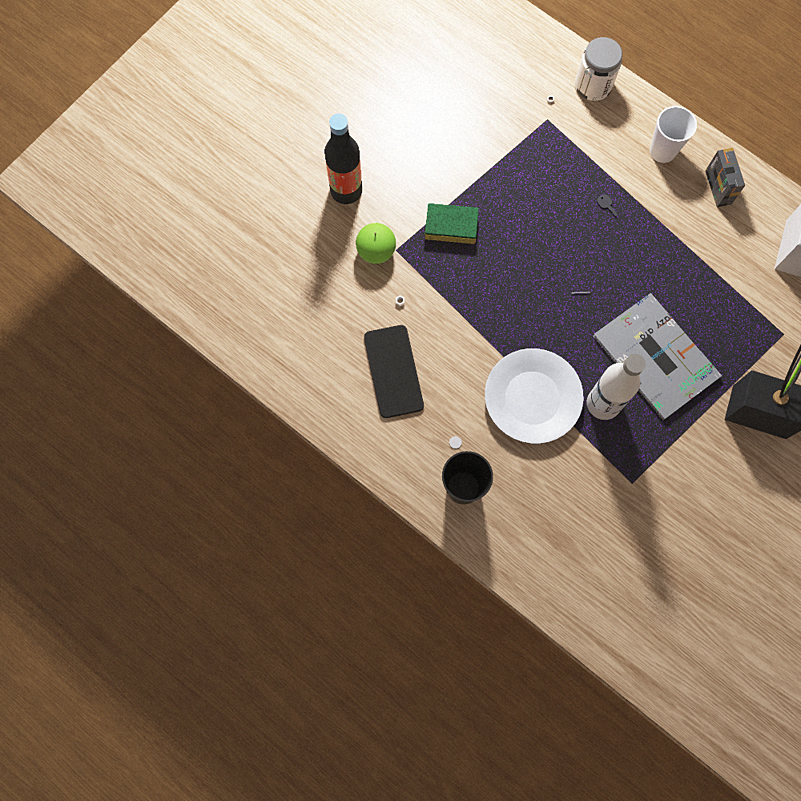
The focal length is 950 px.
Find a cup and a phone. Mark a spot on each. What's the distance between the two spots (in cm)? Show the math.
Cup: at (674, 128), depth ≈ 175.1 cm
Phone: at (393, 371), depth ≈ 166.2 cm
Offset across the image ≈ 68.3 cm
Depth offset = 175.1 - 166.2 = 8.9 cm
Straight-line distance = sqrt(offset across the image^2 + depth offset^2) = sqrt(68.3^2 + 8.9^2) = 68.9 cm
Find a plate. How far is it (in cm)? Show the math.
Pixel: (533, 396)
Opposite edges: (485, 395), (582, 395)
Size in pixels = 582 - 485 = 97 px
Actual size ≈ 16.8 cm
Distance from the camera = focal length * actual size / size in pixels = 950 * 16.8 / 97 = 164.5 cm
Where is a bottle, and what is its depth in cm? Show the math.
Pixel: (343, 162)
Opposite edges: (325, 160), (360, 157)
Size in pixels = sqrt((360 - 325)^2 + (160 - 157)^2) = 35 px
Actual size ≈ 6.0 cm
Distance from the camera = focal length * actual size / size in pixels = 950 * 6.0 / 35 = 162.9 cm
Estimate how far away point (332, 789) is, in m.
2.057
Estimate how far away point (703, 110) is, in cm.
249.0
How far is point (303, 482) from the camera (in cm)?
223.2
